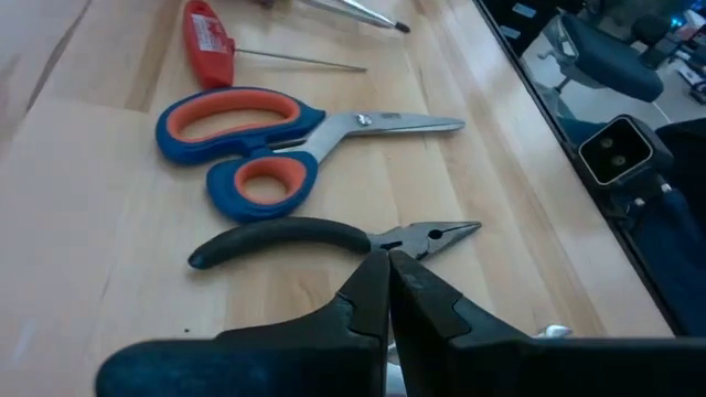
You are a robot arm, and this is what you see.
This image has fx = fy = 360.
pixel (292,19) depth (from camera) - 10.9 inches
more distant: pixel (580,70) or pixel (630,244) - pixel (580,70)
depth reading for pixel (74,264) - 5.0 inches
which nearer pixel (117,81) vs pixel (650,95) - pixel (117,81)
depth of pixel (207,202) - 6.3 inches
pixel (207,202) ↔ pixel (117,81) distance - 3.3 inches
